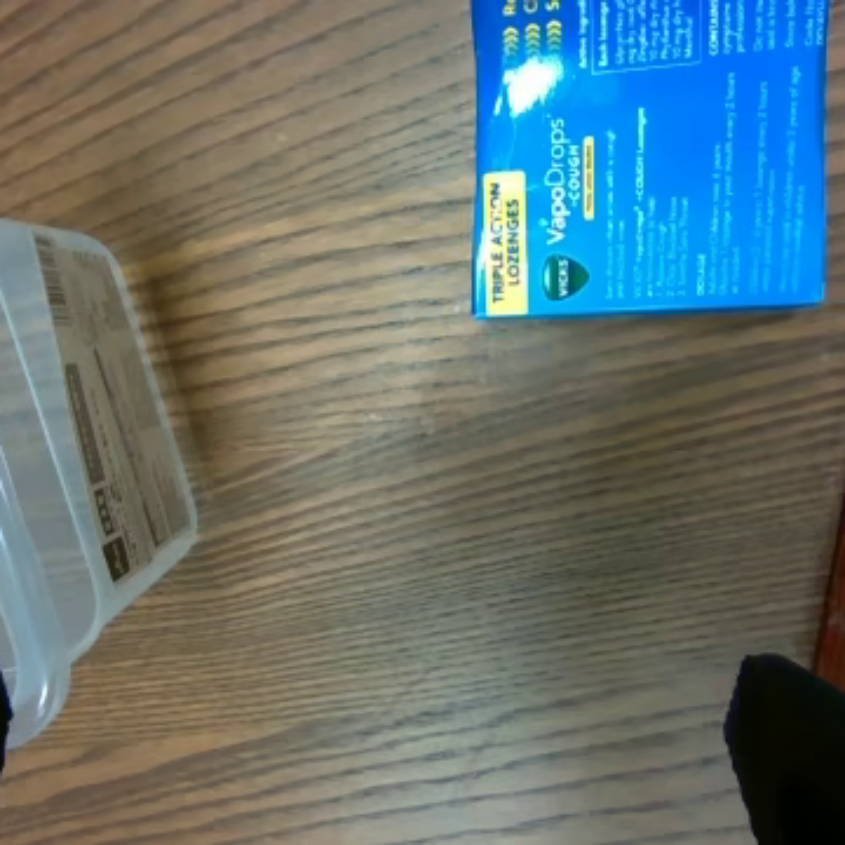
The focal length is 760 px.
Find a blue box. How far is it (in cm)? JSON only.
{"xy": [653, 200], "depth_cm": 17.7}
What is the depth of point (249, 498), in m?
0.250
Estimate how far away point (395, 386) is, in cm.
23.1
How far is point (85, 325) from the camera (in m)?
0.205
